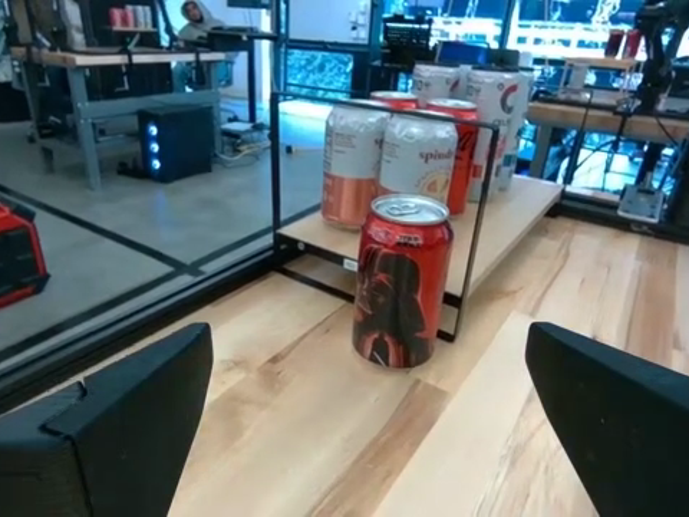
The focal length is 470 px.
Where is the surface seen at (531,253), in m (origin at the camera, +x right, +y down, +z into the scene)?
(0.227, -0.006, 0.574)

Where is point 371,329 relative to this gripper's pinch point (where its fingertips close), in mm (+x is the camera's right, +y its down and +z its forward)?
(13, 32, 232)

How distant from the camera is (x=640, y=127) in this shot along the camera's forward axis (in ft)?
5.261

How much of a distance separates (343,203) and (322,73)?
351.8cm

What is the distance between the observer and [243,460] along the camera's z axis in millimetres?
263

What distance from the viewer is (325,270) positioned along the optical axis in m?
0.479

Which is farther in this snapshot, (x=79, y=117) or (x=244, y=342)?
(x=79, y=117)

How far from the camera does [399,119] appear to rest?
1.280 ft

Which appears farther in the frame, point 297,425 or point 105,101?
point 105,101

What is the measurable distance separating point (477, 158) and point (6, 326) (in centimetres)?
179.1

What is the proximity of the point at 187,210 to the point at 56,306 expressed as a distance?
105.4cm

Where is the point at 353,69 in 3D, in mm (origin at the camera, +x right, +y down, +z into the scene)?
(67, -1408, 3474)

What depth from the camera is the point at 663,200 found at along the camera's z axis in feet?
2.300

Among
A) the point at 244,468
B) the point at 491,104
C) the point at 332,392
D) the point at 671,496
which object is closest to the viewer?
the point at 671,496

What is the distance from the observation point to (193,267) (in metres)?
2.053

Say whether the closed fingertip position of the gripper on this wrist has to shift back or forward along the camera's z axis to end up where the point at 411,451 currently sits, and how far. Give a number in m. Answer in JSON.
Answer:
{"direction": "forward", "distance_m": 0.167}

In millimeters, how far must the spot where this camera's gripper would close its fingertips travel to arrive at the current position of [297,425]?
202

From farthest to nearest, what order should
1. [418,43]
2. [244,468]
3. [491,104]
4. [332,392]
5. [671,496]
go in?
[418,43] > [491,104] > [332,392] > [244,468] > [671,496]

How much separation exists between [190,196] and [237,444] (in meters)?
2.817

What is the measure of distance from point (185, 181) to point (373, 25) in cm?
173.3

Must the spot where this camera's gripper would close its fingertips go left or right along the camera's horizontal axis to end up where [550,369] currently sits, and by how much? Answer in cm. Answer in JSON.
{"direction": "right", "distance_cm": 3.7}

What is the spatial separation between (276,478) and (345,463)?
1.58 inches

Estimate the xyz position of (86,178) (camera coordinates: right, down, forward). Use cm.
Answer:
(-174.5, -53.9, 306.9)

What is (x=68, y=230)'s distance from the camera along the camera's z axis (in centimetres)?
235.5

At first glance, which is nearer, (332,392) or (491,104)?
(332,392)

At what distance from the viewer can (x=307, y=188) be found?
2916 millimetres

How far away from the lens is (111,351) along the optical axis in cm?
33.5
